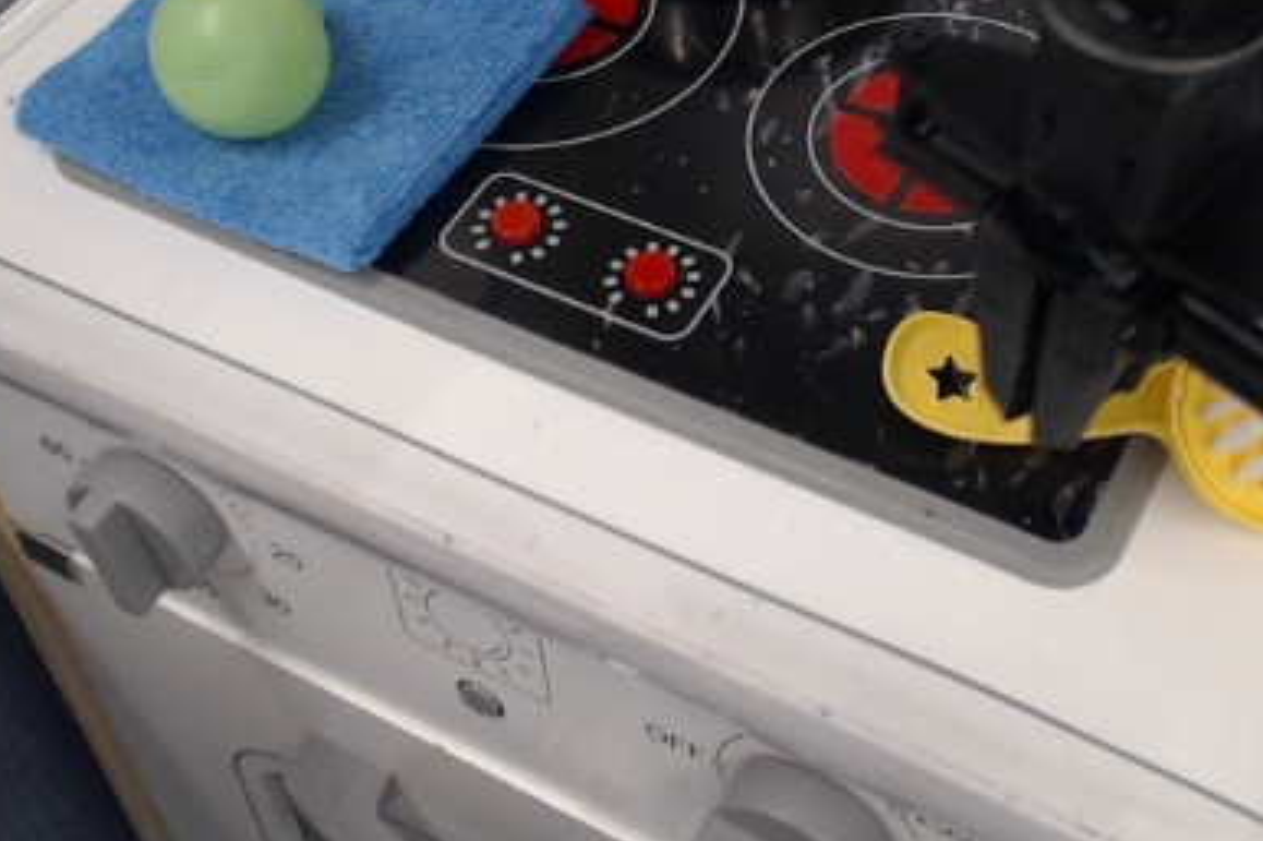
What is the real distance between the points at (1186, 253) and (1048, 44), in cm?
4.4
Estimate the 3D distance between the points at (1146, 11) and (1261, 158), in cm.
5.9
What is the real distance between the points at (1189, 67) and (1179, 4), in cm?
1.1
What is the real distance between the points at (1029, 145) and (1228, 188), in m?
0.037
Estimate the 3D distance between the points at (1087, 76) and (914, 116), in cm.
6.1
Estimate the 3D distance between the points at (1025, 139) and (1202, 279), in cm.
4.0
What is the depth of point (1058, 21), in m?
0.317
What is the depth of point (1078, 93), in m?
0.335
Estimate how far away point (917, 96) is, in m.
0.382
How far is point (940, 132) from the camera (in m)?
0.386
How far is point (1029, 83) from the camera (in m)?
0.370
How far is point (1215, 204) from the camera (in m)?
0.350
